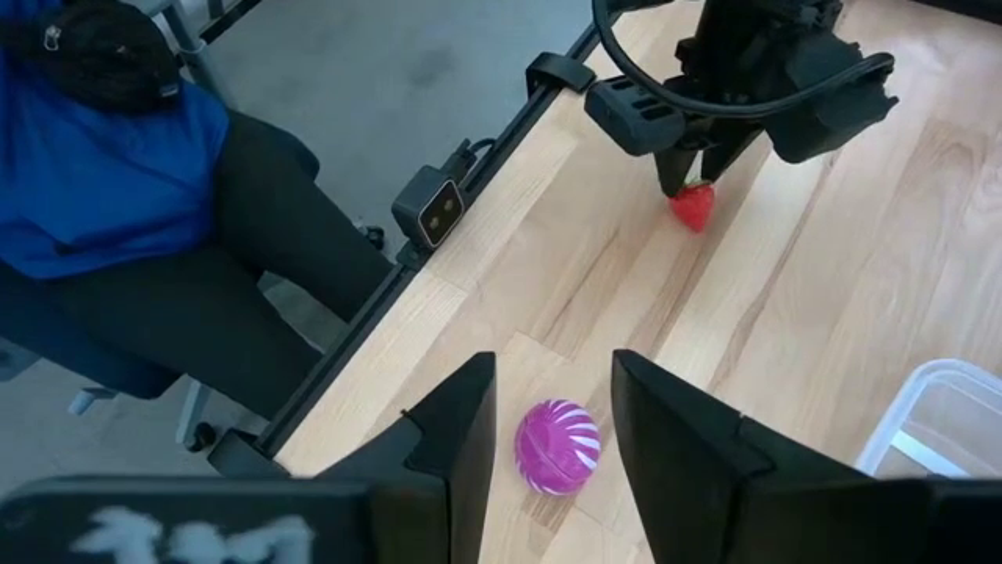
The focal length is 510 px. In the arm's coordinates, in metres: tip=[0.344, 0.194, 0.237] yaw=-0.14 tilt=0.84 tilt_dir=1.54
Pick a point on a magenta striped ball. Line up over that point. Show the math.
Magenta striped ball: pixel (556, 447)
Where the gripper would land: (561, 478)
Gap right in the picture ~ -0.002 m
Gap up in the picture ~ 0.017 m
Picture right, in the arm's axes = (cos(yaw), sin(yaw)) = (cos(-0.14), sin(-0.14)) = (0.990, -0.140)
Picture up, in the arm's axes = (-sin(yaw), cos(yaw)) = (0.140, 0.990)
Move = gap right * picture right + gap up * picture up = -0.002 * (0.990, -0.140) + 0.017 * (0.140, 0.990) = (0.000, 0.017) m
Target = tip + move = (0.344, 0.194) + (0.000, 0.017) = (0.344, 0.211) m
Distance to move = sqrt(0.000**2 + 0.017**2) = 0.017 m
Lined up before moving (within 0.02 m)? 0.017 < 0.02, so yes
